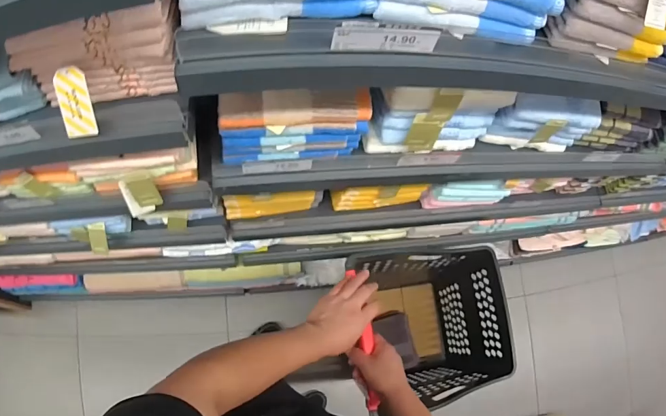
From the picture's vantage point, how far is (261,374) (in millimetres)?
465

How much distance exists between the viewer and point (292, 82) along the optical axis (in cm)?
48.0

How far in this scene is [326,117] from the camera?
0.53m

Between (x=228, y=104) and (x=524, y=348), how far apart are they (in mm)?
1783

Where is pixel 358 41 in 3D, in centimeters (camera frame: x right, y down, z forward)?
(2.4, -15.1, 35.7)

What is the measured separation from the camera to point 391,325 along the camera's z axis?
4.625 feet

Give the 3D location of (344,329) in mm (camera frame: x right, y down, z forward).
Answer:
(18, 180, 605)

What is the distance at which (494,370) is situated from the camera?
110.2 cm

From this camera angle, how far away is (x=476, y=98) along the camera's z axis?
21.45 inches

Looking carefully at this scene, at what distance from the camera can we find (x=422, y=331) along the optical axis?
155.7cm

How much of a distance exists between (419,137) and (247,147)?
0.819 feet

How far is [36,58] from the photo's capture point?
13.27 inches

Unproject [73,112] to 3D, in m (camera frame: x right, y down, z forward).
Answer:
(-0.279, -0.105, 0.381)

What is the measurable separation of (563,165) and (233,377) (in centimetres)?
69.5

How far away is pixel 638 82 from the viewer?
46.5 cm
